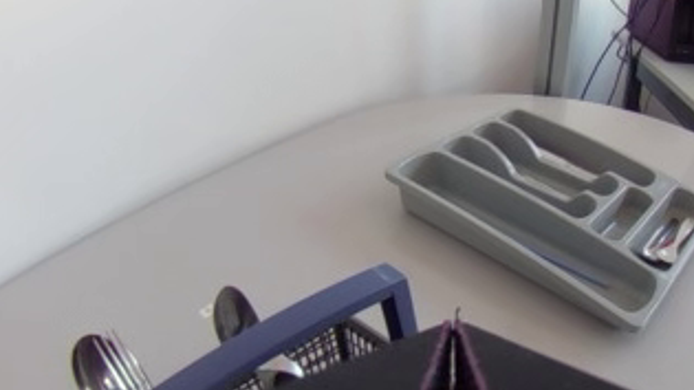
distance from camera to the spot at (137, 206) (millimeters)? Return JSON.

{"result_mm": 733}

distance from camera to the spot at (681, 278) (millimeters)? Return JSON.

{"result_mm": 479}

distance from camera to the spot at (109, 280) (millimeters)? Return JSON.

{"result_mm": 587}

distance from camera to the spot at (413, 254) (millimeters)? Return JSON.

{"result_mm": 575}

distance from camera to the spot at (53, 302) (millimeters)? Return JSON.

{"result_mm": 559}

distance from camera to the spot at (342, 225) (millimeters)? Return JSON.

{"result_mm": 637}

